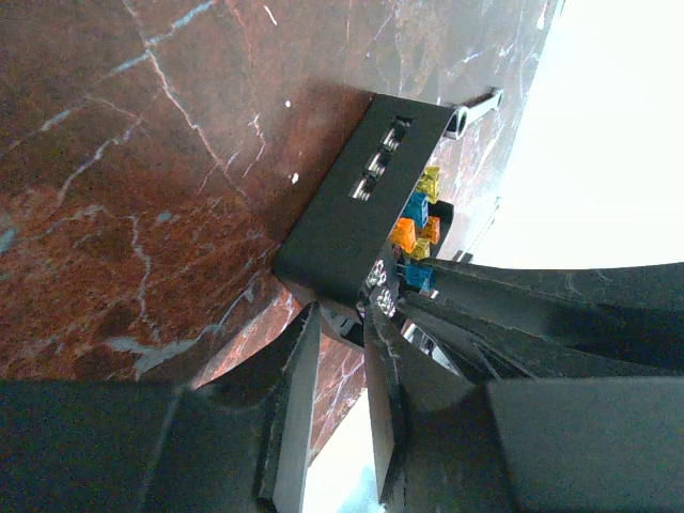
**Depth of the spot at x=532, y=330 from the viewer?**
Roughly 0.184 m.

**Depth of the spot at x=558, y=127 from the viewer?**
Roughly 0.594 m.

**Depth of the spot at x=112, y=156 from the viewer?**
Roughly 0.078 m.

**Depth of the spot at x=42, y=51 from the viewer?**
Roughly 0.062 m.

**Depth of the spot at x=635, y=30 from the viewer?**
Roughly 0.500 m.

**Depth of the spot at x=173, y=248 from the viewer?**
Roughly 0.100 m.

